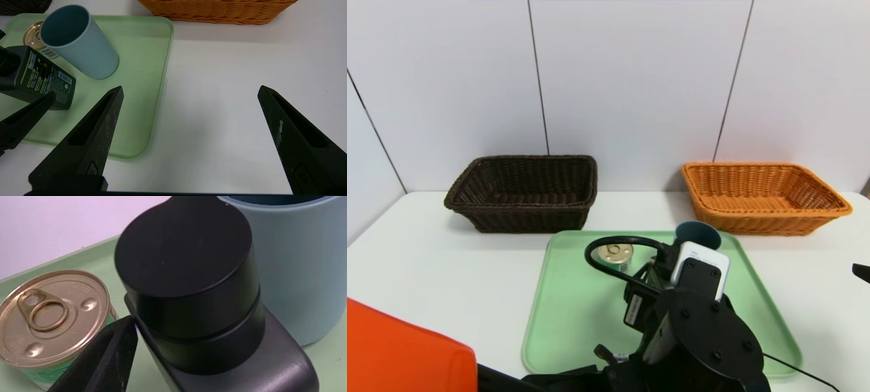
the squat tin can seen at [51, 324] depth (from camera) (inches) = 9.2
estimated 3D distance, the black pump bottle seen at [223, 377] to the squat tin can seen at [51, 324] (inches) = 5.9
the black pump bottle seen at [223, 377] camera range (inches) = 4.2
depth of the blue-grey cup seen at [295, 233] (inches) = 5.8
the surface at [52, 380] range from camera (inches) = 9.1
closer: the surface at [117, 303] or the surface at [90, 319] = surface at [90, 319]
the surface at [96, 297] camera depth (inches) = 9.4
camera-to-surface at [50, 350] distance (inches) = 8.8
